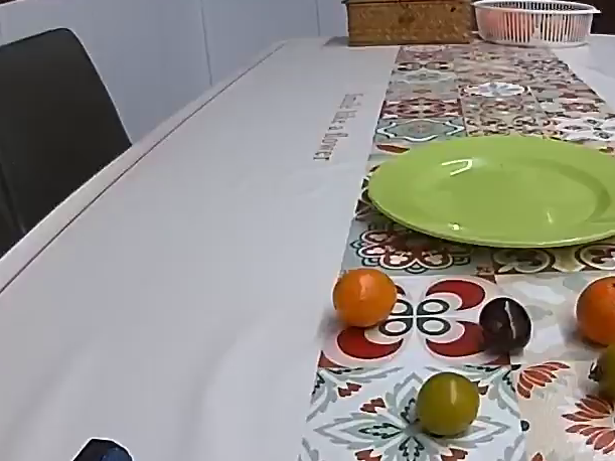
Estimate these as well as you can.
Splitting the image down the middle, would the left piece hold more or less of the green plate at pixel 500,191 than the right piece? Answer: less
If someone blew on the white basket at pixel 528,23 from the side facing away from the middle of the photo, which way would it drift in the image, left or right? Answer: left
